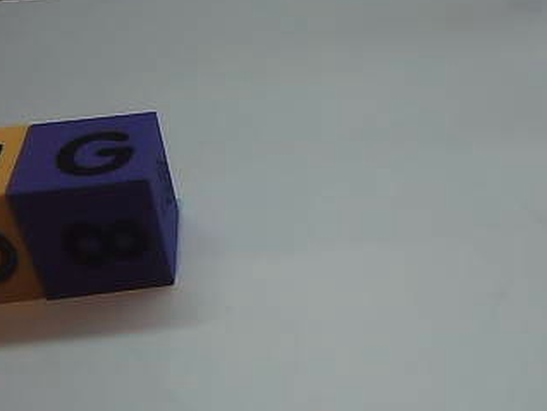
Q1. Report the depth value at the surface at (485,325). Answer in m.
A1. 0.286 meters

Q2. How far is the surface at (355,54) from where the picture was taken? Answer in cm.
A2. 48.8 centimeters

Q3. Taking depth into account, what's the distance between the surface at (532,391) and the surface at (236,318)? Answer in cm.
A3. 11.4 centimeters

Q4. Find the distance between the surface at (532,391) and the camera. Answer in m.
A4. 0.258 meters

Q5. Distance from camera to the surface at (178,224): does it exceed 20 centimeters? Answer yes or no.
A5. Yes

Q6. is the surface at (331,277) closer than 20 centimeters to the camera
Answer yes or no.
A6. No

